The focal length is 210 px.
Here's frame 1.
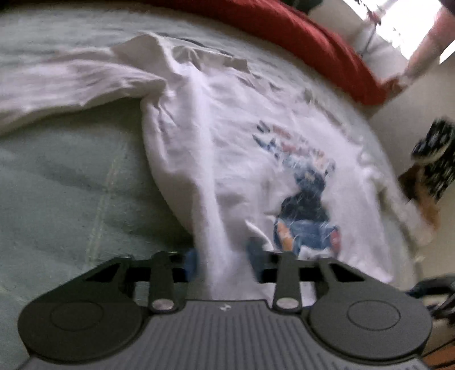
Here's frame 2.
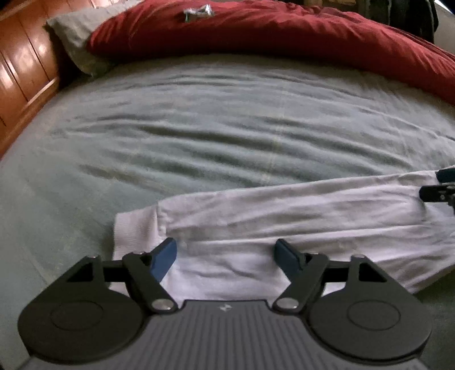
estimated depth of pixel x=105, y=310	5.2 cm.
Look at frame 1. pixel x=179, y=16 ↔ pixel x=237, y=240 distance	47.9 cm.
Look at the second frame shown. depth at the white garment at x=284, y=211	15.8 cm.
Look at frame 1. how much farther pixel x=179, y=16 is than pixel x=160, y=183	18.6 cm.
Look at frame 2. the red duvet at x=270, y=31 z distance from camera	35.6 cm.
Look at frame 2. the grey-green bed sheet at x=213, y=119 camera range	24.5 cm.
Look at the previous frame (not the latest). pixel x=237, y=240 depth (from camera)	14.8 cm.
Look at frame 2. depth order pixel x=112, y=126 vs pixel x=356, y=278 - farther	Pixel x=112, y=126.
